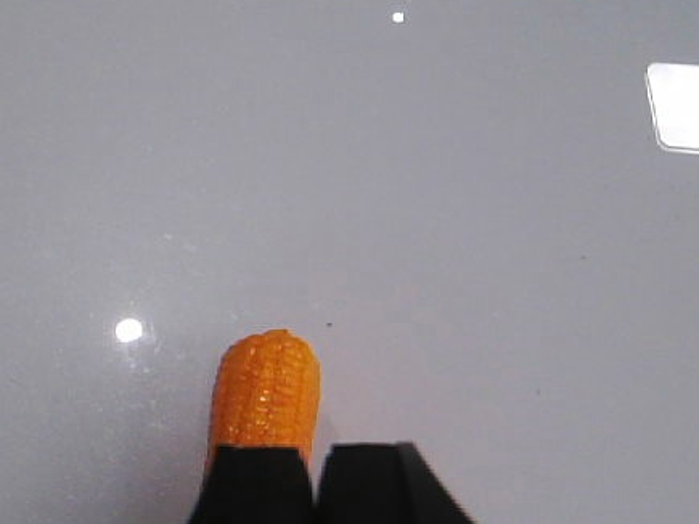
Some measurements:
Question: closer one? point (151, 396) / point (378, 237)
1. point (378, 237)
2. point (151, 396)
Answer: 2

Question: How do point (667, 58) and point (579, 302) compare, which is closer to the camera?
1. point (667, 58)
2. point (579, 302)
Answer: 2

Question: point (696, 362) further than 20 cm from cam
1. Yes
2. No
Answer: 1

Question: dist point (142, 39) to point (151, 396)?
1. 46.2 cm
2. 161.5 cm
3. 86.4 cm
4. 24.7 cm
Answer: 4

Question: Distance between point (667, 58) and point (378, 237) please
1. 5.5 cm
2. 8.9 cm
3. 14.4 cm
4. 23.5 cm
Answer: 4

